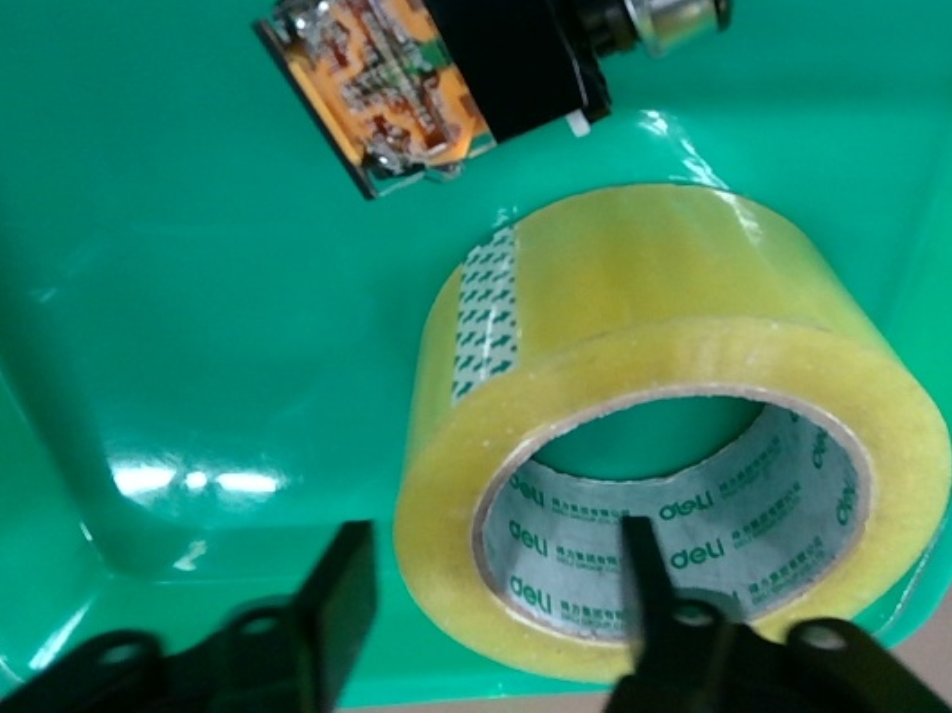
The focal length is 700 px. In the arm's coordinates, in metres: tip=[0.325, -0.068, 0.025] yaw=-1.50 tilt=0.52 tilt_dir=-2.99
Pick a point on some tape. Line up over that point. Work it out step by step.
Tape: at (627, 297)
Where the gripper would land: (498, 552)
Error right in the picture ≈ 0.026 m
Error up in the picture ≈ 0.075 m
Picture right, in the arm's axes = (cos(yaw), sin(yaw)) = (cos(-1.50), sin(-1.50)) = (0.071, -0.997)
Picture up, in the arm's axes = (-sin(yaw), cos(yaw)) = (0.997, 0.071)
Move = error right × picture right + error up × picture up = 0.026 × (0.071, -0.997) + 0.075 × (0.997, 0.071) = (0.077, -0.021) m
New position = tip + move = (0.325, -0.068) + (0.077, -0.021) = (0.402, -0.089) m
Length of the move = √(0.077² + (-0.021)²) = 0.080 m
Lined up before the move (within 0.02 m)? 0.080 ≥ 0.02, so no
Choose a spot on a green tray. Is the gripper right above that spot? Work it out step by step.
Green tray: at (195, 317)
Where the gripper would land: (498, 552)
Error right in the picture ≈ -0.066 m
Error up in the picture ≈ 0.050 m
Picture right, in the arm's axes = (cos(yaw), sin(yaw)) = (cos(-1.50), sin(-1.50)) = (0.071, -0.997)
Picture up, in the arm's axes = (-sin(yaw), cos(yaw)) = (0.997, 0.071)
Move = error right × picture right + error up × picture up = -0.066 × (0.071, -0.997) + 0.050 × (0.997, 0.071) = (0.045, 0.069) m
New position = tip + move = (0.325, -0.068) + (0.045, 0.069) = (0.370, 0.001) m
Length of the move = √(0.045² + 0.069²) = 0.082 m
Lined up (within 0.02 m)? 0.082 ≥ 0.02, so no
